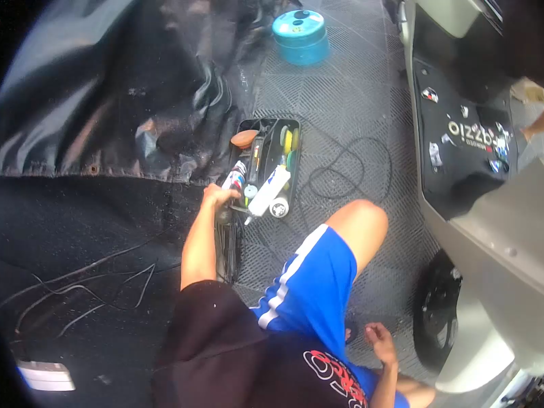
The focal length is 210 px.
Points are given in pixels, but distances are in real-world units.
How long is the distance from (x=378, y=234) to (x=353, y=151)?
458 millimetres

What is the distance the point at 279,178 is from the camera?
0.682 meters

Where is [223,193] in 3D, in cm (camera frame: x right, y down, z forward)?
(-14.3, -3.2, 60.2)

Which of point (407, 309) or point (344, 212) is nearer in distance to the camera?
point (344, 212)

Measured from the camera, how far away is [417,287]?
64.1cm

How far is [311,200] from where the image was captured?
2.598ft

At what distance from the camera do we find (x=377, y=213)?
0.402m

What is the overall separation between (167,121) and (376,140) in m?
0.733

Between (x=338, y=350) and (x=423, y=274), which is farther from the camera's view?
(x=423, y=274)

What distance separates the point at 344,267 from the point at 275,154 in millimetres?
519

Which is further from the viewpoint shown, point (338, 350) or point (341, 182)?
point (341, 182)

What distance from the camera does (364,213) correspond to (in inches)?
16.03

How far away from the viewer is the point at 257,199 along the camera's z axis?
0.679 meters

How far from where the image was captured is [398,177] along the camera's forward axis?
697 millimetres

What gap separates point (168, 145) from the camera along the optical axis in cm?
48.9

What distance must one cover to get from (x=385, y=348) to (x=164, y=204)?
71.1 centimetres

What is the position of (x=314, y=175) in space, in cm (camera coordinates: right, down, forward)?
(16.4, -10.9, 79.0)

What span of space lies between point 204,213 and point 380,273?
0.661 metres

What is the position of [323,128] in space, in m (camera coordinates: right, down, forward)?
(0.204, -0.307, 0.792)

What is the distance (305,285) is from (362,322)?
53.7cm

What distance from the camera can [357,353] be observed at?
69.0cm
